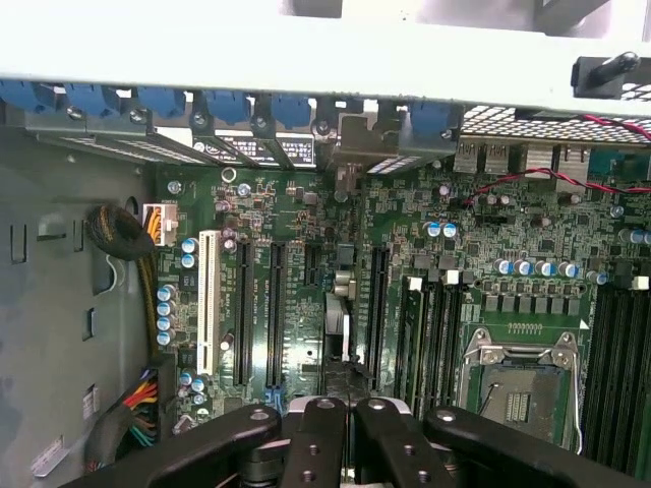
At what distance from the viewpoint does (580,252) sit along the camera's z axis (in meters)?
0.248

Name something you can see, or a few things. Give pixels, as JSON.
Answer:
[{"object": "gpu", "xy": [343, 305]}]

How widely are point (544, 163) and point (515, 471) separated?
0.178 metres

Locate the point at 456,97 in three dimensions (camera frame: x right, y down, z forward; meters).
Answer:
(0.030, -0.035, 0.091)

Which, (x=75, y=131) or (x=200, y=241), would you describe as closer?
(x=75, y=131)

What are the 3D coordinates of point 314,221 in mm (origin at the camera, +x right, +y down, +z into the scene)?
(-6, -17, 244)

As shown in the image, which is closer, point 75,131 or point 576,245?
point 75,131

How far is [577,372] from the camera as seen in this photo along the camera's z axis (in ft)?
0.834

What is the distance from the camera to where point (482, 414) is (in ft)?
0.838

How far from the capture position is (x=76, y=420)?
18.3 centimetres

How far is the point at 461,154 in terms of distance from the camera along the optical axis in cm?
22.5

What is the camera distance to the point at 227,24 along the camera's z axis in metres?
0.088

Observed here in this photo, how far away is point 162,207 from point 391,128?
0.143m

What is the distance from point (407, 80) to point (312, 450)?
0.275 ft

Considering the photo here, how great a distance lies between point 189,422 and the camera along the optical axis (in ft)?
0.833

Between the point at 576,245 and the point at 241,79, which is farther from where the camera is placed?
the point at 576,245

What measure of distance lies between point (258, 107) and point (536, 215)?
0.193 metres

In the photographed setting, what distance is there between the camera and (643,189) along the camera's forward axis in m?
0.240
